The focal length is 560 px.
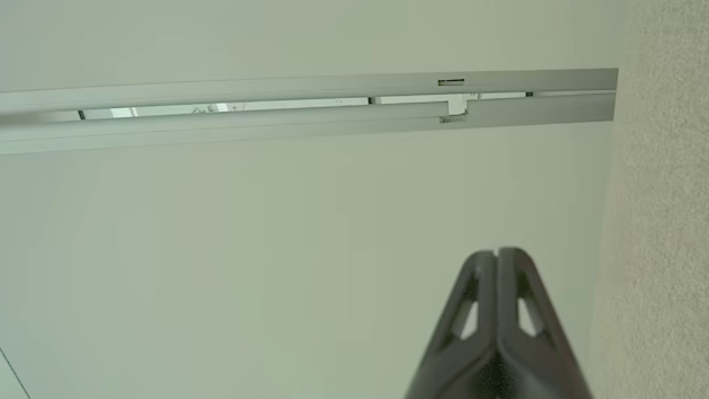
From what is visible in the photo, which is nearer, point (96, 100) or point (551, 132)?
point (551, 132)

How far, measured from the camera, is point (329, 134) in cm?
79.6

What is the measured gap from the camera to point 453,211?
32.31 inches

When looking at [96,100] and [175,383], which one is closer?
[96,100]

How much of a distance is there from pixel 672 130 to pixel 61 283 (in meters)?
0.95

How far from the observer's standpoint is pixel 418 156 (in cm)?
79.0

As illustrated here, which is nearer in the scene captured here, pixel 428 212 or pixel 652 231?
pixel 652 231

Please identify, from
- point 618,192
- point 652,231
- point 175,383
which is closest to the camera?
point 652,231

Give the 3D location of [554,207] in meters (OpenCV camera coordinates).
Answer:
(0.296, 0.012, 0.792)

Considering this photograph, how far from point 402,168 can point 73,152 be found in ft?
1.50

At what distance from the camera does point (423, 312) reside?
35.77 inches

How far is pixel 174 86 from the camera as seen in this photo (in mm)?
810

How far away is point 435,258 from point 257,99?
0.34 m

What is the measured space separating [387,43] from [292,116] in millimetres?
164

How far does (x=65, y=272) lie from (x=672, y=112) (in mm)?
937

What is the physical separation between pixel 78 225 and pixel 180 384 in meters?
0.33

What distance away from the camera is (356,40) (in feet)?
2.43

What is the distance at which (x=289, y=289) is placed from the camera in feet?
3.04

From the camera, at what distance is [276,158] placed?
32.48 inches

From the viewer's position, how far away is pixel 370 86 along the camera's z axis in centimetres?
76.4

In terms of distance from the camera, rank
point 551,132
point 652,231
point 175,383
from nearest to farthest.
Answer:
point 652,231
point 551,132
point 175,383

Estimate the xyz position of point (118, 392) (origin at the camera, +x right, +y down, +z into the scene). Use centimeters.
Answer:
(-40.9, 34.5, 107.7)

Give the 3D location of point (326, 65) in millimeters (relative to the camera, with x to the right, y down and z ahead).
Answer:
(-33, -175, 764)
